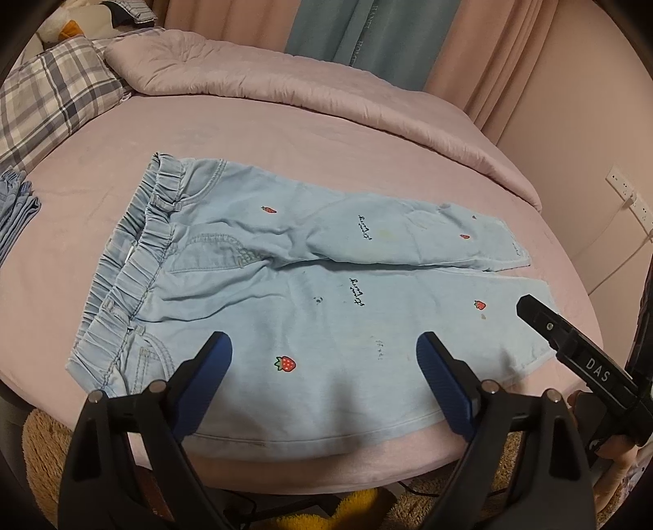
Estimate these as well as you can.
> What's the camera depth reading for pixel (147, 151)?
About 313 mm
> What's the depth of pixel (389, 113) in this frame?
About 595 mm
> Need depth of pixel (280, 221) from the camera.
About 253 mm
